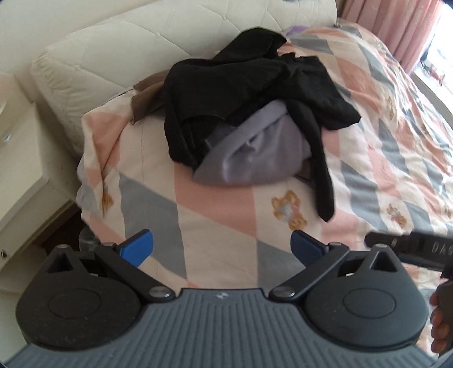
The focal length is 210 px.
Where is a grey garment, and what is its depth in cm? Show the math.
Location: (254, 158)
Endpoints: (234, 127), (262, 184)
Size in the image = √((262 - 234)² + (184 - 127)²) = 64 px
Real size ≈ 10.0 cm
Distance from the camera = focal length · real size / size in the image = 210 · 10.0 / 64 = 32.8 cm
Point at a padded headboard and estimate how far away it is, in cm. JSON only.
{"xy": [119, 51], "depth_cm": 39.6}
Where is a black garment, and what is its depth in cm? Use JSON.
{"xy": [240, 82], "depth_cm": 29.9}
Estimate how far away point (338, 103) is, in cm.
39.4
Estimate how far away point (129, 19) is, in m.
0.381
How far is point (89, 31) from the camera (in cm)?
33.6
